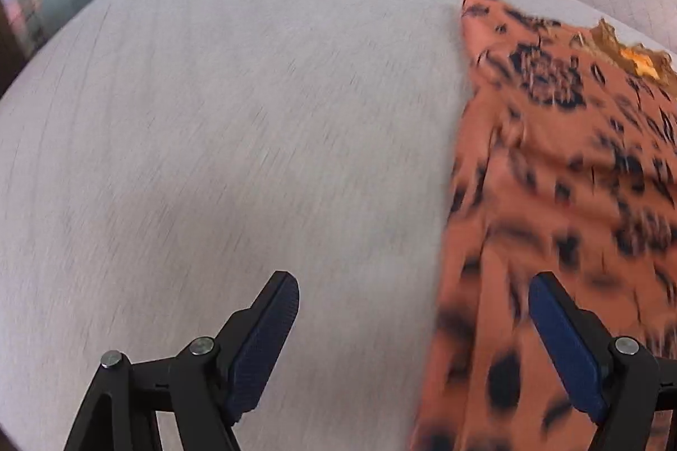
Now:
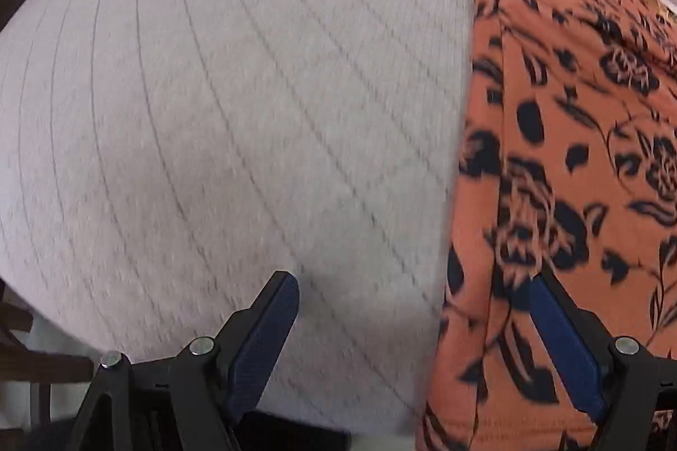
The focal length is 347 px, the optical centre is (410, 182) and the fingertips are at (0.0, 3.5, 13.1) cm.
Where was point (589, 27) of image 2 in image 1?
[603, 180]
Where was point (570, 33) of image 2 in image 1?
[578, 205]
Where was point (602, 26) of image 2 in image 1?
[619, 167]
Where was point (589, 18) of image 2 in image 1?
[603, 162]
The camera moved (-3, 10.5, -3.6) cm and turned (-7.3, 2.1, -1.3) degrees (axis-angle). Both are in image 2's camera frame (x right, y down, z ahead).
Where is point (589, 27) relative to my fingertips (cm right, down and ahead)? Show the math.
Match in image 1: (603, 180)
Lens distortion: too large to triangulate
Depth ≈ 24.1 cm
Right of the camera ≈ 15.0 cm
Down from the camera ≈ -13.0 cm
From the fingertips = (right, down, depth) − fingertips = (15.0, -13.0, 24.1) − (0.0, 3.5, 13.1) = (15.0, -16.5, 11.0) cm
Between the fingers? no
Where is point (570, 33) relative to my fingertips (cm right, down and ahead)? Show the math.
Match in image 1: (578, 205)
Lens distortion: too large to triangulate
Depth ≈ 22.8 cm
Right of the camera ≈ 12.3 cm
Down from the camera ≈ -11.4 cm
From the fingertips = (right, down, depth) − fingertips = (12.3, -11.4, 22.8) − (0.0, 3.5, 13.1) = (12.3, -14.9, 9.7) cm
Between the fingers? no
